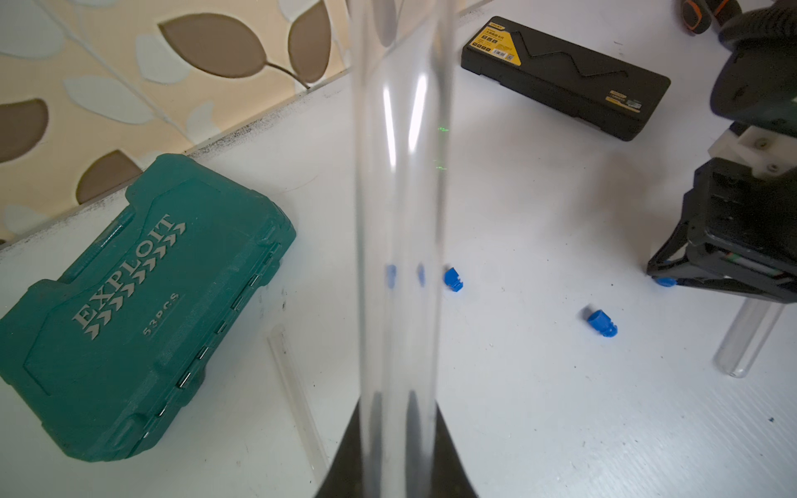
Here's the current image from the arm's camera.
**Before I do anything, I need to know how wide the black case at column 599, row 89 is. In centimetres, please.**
8.8 centimetres

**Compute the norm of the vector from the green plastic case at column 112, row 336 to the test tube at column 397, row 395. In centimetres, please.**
29.4 centimetres

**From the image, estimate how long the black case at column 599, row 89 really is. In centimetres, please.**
24.2 centimetres

